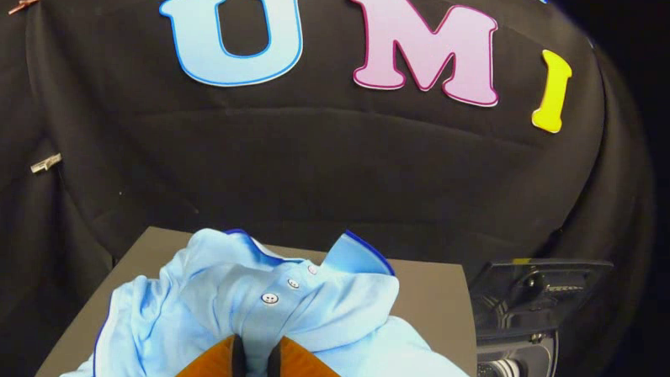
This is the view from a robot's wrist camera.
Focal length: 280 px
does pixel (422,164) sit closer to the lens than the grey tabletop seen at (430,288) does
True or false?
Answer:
False.
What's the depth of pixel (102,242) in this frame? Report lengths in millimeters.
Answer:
780 millimeters.
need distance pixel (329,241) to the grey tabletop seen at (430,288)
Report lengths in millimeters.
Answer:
599 millimeters.
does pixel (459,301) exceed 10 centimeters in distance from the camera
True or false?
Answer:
True.
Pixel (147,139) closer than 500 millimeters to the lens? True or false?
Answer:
False.
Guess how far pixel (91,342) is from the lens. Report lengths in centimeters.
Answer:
12.6 centimeters.
